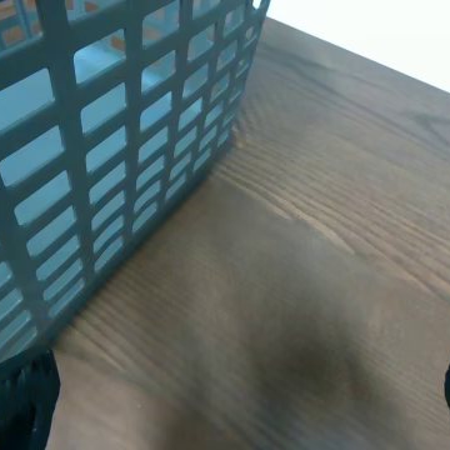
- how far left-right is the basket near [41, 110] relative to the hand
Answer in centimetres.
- Left 6.7 centimetres.
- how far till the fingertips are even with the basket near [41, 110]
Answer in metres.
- 0.064 metres.
